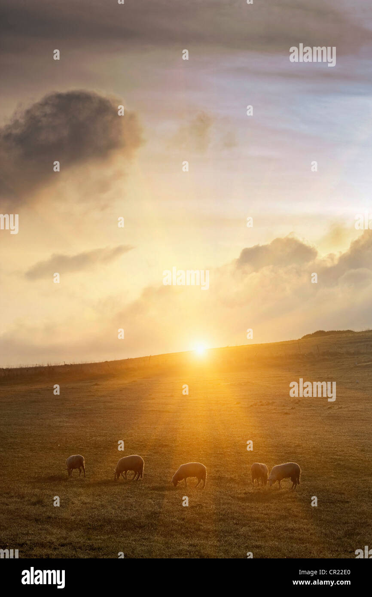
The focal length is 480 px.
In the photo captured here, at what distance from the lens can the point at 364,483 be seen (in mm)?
24484

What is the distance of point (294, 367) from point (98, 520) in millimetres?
61695

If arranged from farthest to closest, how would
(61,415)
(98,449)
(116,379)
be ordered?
(116,379), (61,415), (98,449)

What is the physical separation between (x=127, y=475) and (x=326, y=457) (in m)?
12.5

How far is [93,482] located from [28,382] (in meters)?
56.6

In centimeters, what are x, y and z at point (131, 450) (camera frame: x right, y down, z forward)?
(-376, 1050, 3288)

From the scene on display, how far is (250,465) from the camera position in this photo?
2856cm

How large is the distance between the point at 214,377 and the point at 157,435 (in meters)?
38.4

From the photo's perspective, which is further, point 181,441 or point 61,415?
point 61,415

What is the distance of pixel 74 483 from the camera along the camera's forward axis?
2516cm

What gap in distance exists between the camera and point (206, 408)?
164ft

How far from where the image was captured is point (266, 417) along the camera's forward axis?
44250mm

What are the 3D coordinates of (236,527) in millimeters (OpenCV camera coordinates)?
(1992, 9030, 18766)

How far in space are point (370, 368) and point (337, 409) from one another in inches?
991

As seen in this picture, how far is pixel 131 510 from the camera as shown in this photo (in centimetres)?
2069

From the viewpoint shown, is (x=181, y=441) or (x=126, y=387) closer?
(x=181, y=441)

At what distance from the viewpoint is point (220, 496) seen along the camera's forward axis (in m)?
22.8

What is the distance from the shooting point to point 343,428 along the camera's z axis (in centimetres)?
3828

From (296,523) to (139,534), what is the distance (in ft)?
20.5

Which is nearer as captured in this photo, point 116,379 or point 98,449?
point 98,449

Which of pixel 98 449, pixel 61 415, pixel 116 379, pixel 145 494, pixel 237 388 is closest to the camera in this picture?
pixel 145 494

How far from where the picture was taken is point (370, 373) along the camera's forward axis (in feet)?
214

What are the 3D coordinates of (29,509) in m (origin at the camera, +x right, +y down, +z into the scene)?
(-6.96, 9.41, 21.19)
